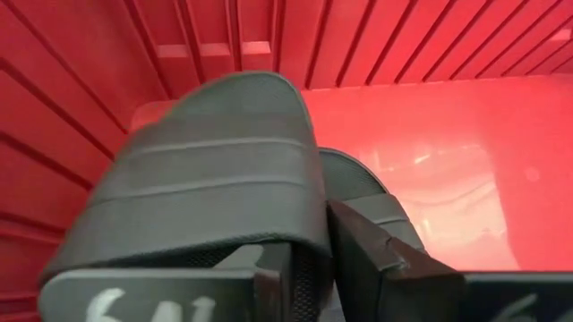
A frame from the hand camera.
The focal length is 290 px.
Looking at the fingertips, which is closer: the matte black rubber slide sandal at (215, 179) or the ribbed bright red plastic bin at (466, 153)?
matte black rubber slide sandal

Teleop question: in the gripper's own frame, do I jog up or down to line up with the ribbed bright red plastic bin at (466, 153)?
down

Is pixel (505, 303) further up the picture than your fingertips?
no

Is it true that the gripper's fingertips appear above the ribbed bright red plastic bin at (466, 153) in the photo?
no

